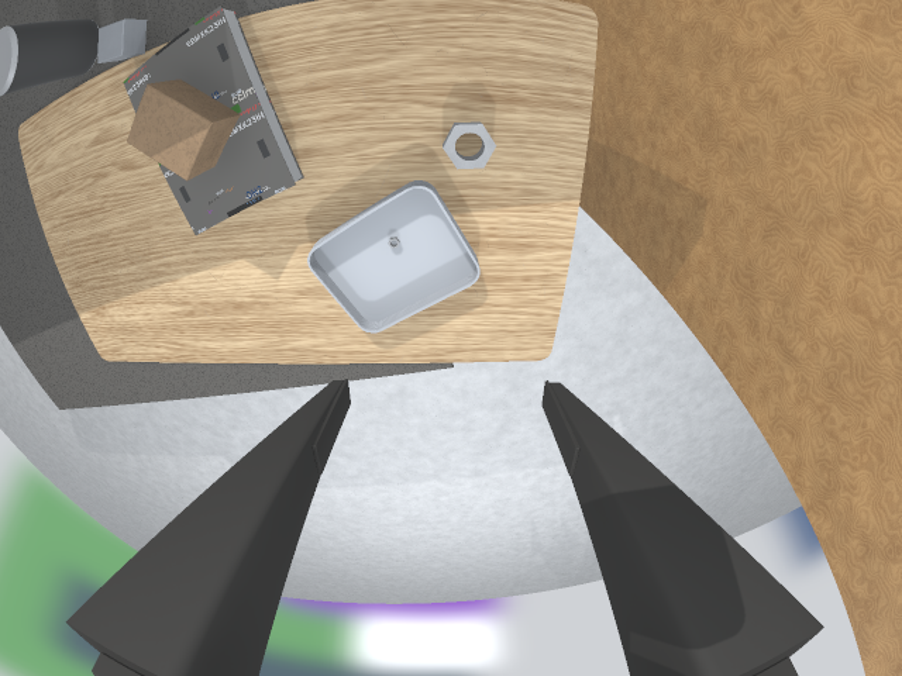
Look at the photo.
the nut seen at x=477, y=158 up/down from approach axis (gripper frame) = Up by 10.6 cm
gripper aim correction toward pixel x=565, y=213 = Right by 11.4 cm, up by 6.0 cm
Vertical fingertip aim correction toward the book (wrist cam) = Up
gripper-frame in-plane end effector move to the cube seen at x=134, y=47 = Left by 28.9 cm, up by 25.5 cm
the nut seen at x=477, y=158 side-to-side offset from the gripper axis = Right by 2.5 cm
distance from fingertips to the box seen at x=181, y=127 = 27.7 cm
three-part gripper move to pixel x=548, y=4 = Right by 8.4 cm, up by 24.9 cm, forward by 17.8 cm
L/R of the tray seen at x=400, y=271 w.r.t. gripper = Left
